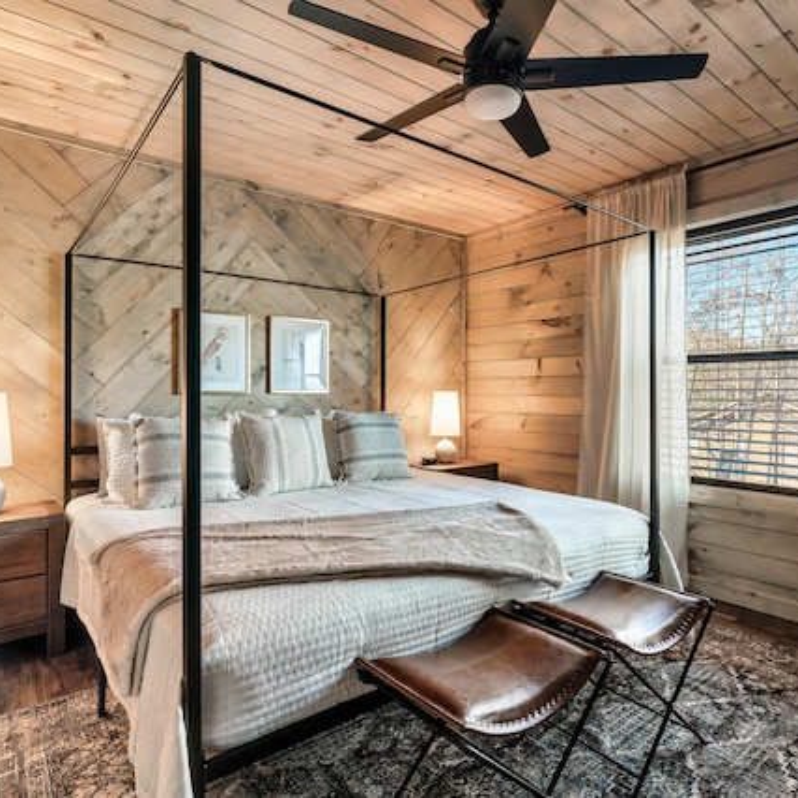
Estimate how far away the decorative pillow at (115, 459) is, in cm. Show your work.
Endpoints: (115, 418), (116, 502)
Physical size ≈ 40.0 cm
Apparent size = √((116 - 115)² + (502 - 418)²) = 84 px
Focal length ≈ 580 px
Distance = focal length · physical size / apparent size = 580 · 40.0 / 84 = 276.2 cm
